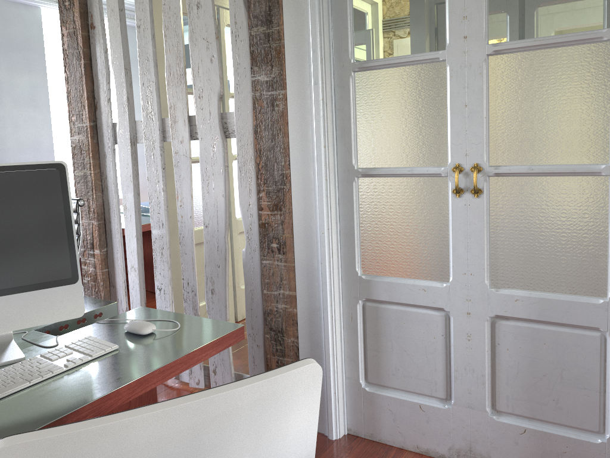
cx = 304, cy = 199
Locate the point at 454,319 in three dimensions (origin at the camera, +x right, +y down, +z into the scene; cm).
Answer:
(55, 44, 195)

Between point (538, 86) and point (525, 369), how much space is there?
0.97m

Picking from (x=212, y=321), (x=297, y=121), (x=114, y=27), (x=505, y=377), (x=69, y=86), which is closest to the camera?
(x=212, y=321)

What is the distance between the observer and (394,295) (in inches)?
81.3

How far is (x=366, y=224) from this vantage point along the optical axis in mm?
2111

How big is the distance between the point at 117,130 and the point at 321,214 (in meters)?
1.33

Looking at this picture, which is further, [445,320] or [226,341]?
[445,320]

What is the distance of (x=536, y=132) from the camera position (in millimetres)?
1746

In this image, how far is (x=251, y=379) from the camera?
2.36 feet

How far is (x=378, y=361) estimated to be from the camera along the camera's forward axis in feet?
7.04

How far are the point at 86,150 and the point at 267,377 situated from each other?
98.1 inches

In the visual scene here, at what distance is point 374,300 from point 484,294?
438 mm

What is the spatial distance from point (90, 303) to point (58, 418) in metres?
0.81

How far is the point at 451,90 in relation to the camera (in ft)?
6.10

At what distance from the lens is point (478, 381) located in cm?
193

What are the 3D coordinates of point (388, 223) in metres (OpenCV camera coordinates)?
(0.32, 0.10, 2.06)

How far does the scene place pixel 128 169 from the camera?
2784 mm

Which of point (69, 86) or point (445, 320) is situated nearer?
point (445, 320)

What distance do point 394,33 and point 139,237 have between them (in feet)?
5.55

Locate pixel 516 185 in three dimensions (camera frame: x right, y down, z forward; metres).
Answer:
(0.72, -0.05, 1.80)

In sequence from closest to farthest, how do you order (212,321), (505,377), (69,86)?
(212,321), (505,377), (69,86)

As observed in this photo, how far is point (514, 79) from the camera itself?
5.78 feet

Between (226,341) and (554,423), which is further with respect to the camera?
(554,423)
